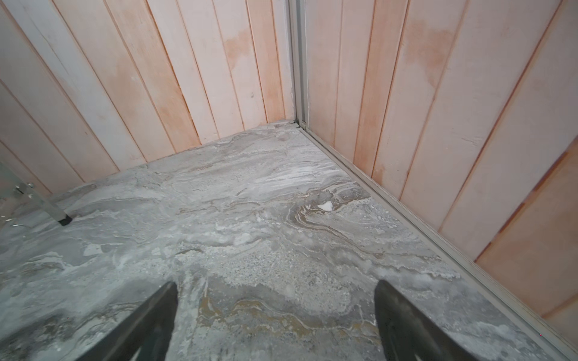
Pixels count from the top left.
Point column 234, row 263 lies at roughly 254 millimeters from the camera.
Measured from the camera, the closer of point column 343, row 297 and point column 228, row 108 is point column 343, row 297.
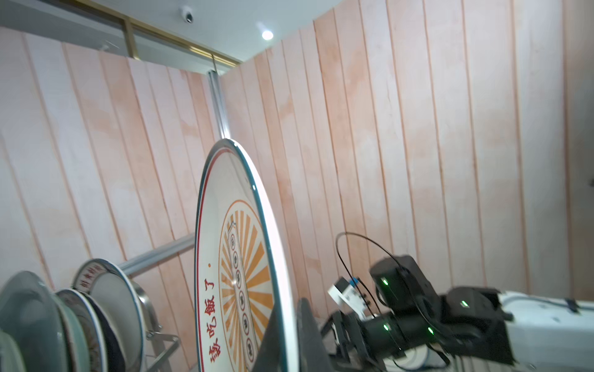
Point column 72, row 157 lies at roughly 524 millimeters from the camera.
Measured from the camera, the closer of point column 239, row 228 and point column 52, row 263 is point column 239, row 228.
